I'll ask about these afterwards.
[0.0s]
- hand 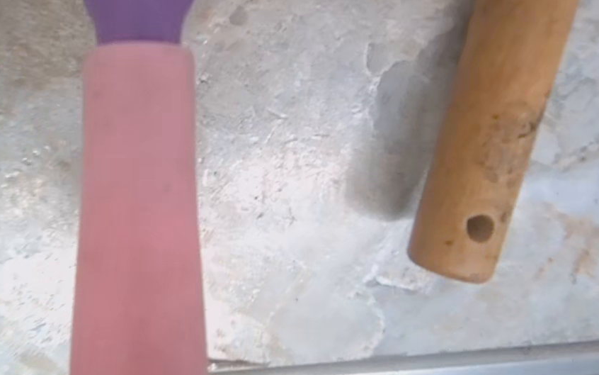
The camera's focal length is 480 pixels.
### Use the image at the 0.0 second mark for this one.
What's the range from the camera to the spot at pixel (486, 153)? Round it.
Around 15 centimeters.

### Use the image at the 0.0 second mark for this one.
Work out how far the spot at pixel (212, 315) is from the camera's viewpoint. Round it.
Around 17 centimeters.

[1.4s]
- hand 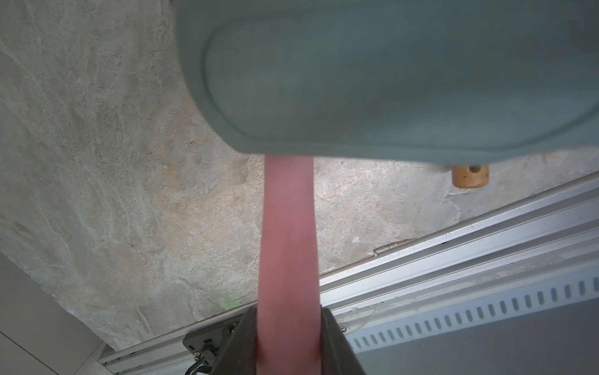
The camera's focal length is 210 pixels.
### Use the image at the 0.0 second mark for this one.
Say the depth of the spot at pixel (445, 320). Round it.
Around 20 centimeters.

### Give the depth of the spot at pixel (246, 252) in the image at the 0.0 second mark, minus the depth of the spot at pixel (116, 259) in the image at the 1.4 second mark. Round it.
-11 centimeters.

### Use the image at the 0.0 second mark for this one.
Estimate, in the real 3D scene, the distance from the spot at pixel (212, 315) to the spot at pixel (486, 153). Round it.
Around 9 centimeters.

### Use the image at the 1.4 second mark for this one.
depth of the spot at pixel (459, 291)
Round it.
Around 23 centimeters.

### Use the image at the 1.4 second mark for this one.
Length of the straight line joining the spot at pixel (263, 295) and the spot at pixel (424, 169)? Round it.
Around 18 centimeters.

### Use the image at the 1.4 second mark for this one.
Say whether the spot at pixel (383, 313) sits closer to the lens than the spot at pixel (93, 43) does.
No.

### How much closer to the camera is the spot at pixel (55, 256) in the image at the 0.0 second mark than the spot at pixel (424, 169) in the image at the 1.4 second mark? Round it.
4 centimeters.

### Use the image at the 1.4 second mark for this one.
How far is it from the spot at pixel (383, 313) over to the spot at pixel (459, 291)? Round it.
Around 8 centimeters.

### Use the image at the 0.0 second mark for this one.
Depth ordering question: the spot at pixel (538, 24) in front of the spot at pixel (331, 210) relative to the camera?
Yes.

